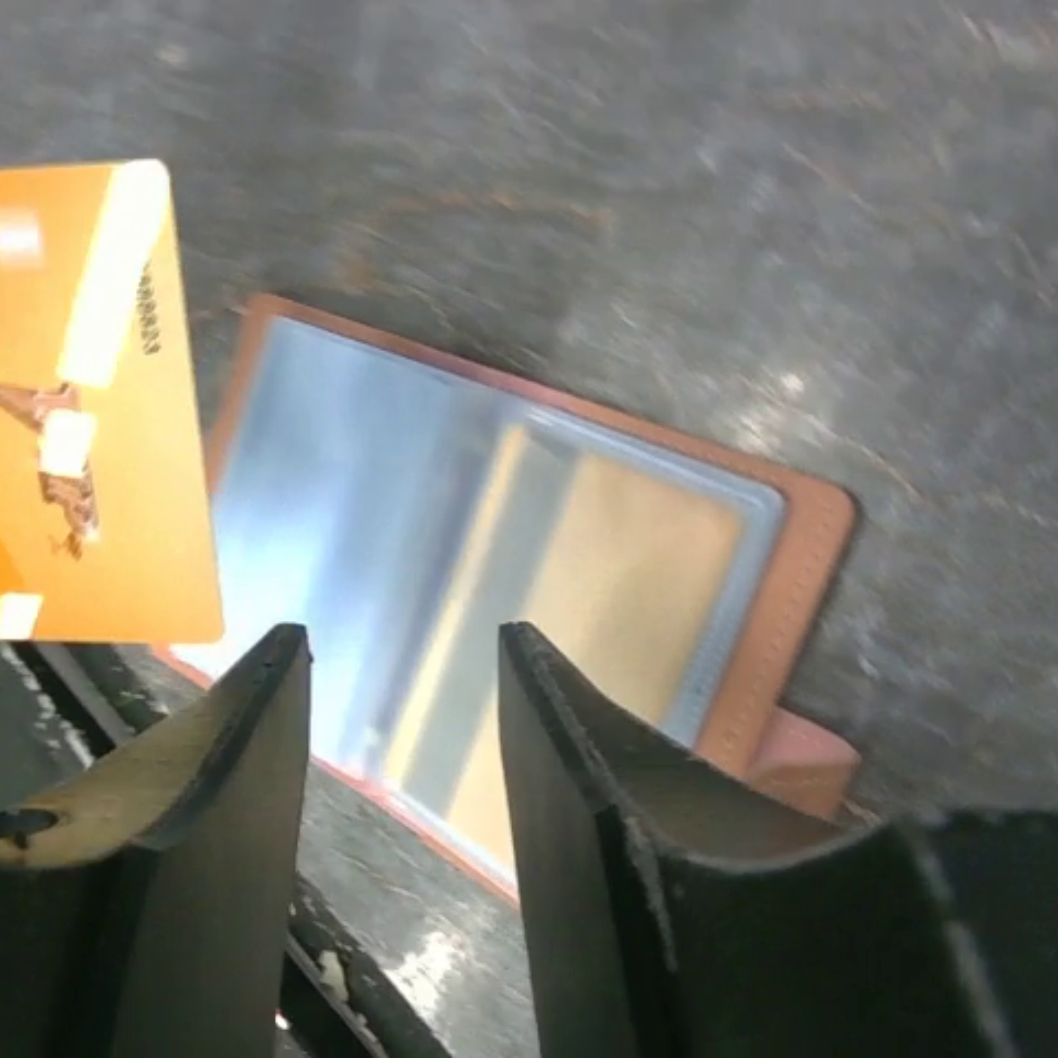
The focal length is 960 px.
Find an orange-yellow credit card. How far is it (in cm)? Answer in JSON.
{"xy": [29, 270], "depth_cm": 15.8}
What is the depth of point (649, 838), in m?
0.07
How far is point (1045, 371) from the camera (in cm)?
14.9
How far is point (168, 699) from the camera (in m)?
0.28
